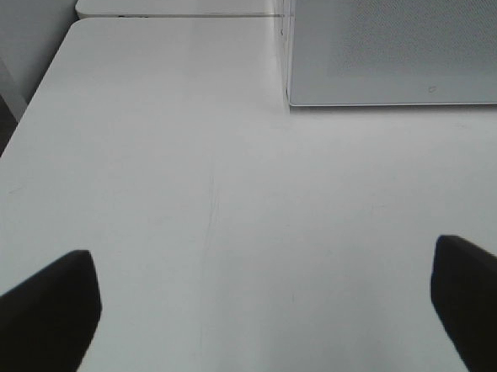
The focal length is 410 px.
In the tool frame, the up-or-down offset from the tool line to the microwave @ (413, 46) is 1.4 in up.
I need to move sideways to line up with the microwave @ (413, 46), and the move is 6.8 in to the right.
Along where the gripper points, the separation between its tips and the microwave @ (413, 46) is 15.6 in.
